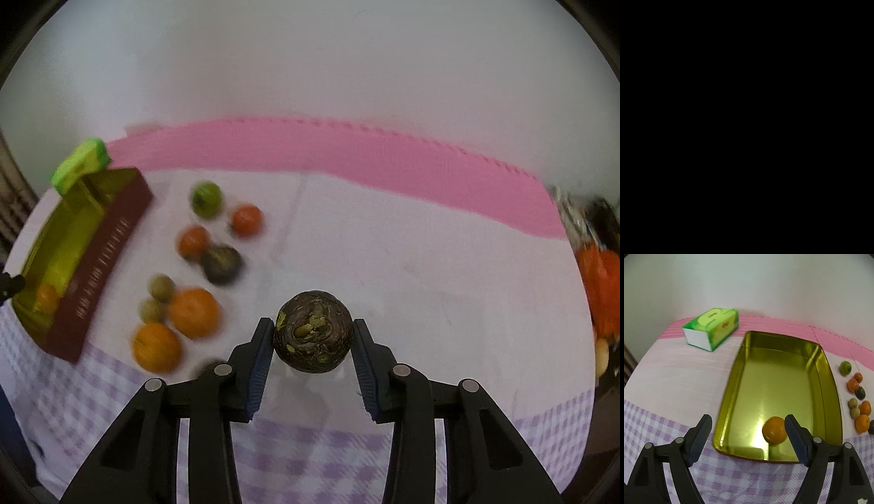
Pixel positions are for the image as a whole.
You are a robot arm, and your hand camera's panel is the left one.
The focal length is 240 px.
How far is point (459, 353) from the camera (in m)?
0.168
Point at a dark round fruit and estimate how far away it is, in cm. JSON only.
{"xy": [313, 336], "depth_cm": 10.0}
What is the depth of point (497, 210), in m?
0.262
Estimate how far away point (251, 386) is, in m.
0.074
